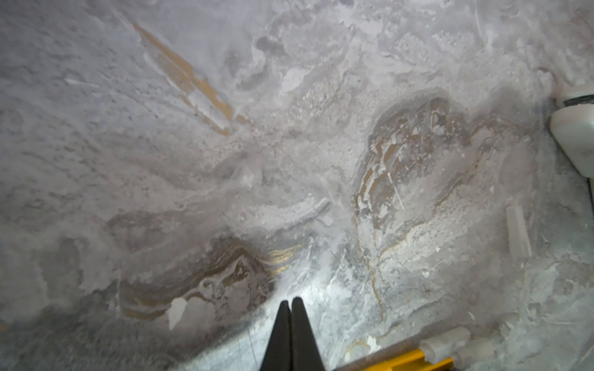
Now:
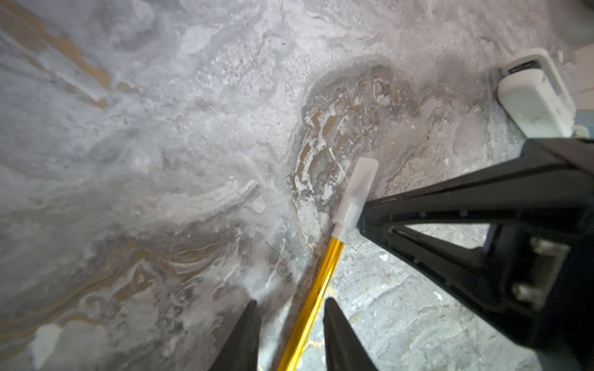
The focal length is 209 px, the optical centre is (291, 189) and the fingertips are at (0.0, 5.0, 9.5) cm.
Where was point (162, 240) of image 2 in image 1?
[257, 242]
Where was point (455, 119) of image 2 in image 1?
[504, 148]
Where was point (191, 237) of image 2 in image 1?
[277, 242]
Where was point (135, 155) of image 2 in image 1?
[243, 173]
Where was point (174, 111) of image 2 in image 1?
[273, 138]
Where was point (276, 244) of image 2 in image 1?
[338, 253]
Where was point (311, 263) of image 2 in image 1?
[364, 272]
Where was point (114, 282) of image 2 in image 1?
[223, 271]
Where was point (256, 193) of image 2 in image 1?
[327, 209]
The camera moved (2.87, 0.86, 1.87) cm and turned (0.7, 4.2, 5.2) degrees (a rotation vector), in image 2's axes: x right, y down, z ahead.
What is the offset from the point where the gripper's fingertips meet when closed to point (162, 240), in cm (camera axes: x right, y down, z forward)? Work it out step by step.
Match in image 1: (257, 242)
Lens distortion: small
Without the rotation = (257, 242) rotated by (-0.7, -4.2, -5.2) degrees = (246, 249)
Shift in x = 246 − 162 = 84 px
Pixels from centre = 246 − 291 = -45 px
Depth = (focal length × move right − pixels from centre × move ahead) / shift = (209 × 2.87 − (-45) × 1.87) / 84 = (599.83 − (-84.15)) / 84 = 683.98 / 84 = 8.1 cm
Right of the camera = (x − centre x) × depth / focal length = (162 − 291) × 8.1 / 209 = -5.0 cm
Down from the camera = (y − centre y) × depth / focal length = (240 − 189) × 8.1 / 209 = 2.0 cm
Offset = (right, down, depth) − fingertips = (-5.0, 2.0, 8.1) − (0.0, 5.0, 9.5) = (-5.0, -3.0, -1.4) cm
If I closed now, would that point be between the fingertips? no
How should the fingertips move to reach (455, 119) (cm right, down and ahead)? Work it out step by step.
Match in image 1: (504, 148)
Lens distortion: small
Without the rotation = (504, 148) rotated by (-0.7, -4.2, -5.2) degrees = (470, 136)
Shift in y = 136 − 119 = 17 px
Pixels from centre = 136 − 189 = -53 px
Depth = (focal length × move down − pixels from centre × move ahead) / shift = (209 × 0.86 − (-53) × 1.87) / 17 = (179.74 − (-99.11)) / 17 = 278.85 / 17 = 16.4 cm
Right of the camera ≈ 12.9 cm
Down from the camera ≈ -5.2 cm
Offset = (right, down, depth) − fingertips = (12.9, -5.2, 16.4) − (0.0, 5.0, 9.5) = (12.9, -10.2, 6.9) cm
If I closed now, would that point be between the fingertips? no
